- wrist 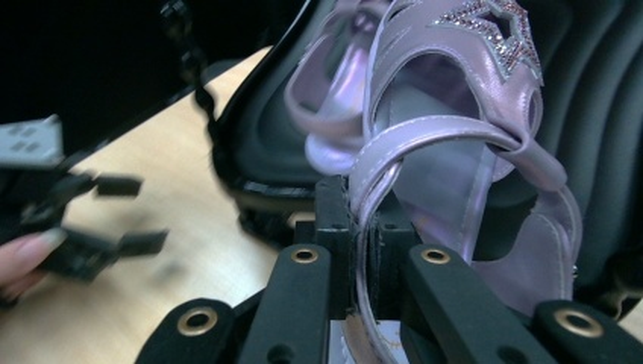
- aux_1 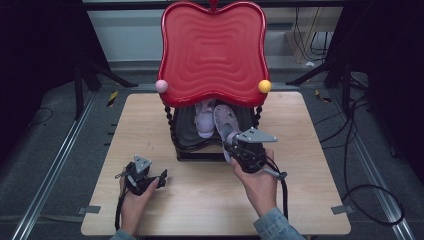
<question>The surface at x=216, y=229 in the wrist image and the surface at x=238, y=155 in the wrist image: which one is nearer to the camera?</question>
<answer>surface at x=238, y=155 in the wrist image</answer>
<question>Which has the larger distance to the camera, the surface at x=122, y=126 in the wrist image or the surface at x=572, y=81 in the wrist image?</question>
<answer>surface at x=122, y=126 in the wrist image</answer>
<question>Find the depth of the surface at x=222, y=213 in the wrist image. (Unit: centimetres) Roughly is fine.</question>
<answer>35</answer>
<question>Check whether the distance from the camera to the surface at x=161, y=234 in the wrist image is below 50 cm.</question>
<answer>Yes</answer>
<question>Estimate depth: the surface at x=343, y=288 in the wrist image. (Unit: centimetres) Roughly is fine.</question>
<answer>8</answer>
